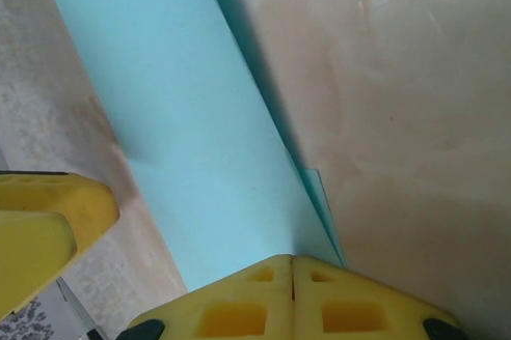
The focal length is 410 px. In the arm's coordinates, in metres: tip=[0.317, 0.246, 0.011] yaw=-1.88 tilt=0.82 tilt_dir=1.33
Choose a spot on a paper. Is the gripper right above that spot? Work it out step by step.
Paper: pixel (216, 173)
Where the gripper would land: (297, 272)
Offset right in the image ≈ -0.028 m
Offset up in the image ≈ 0.015 m
Image right, in the arm's axes = (cos(yaw), sin(yaw)) = (cos(-1.88), sin(-1.88)) = (-0.304, -0.953)
Image up, in the arm's axes = (-sin(yaw), cos(yaw)) = (0.953, -0.304)
Move = offset right × image right + offset up × image up = -0.028 × (-0.304, -0.953) + 0.015 × (0.953, -0.304) = (0.023, 0.022) m
Goal = tip + move = (0.317, 0.246) + (0.023, 0.022) = (0.340, 0.268) m
Length of the move = √(0.023² + 0.022²) = 0.032 m
Lined up (within 0.02 m)? 0.032 ≥ 0.02, so no
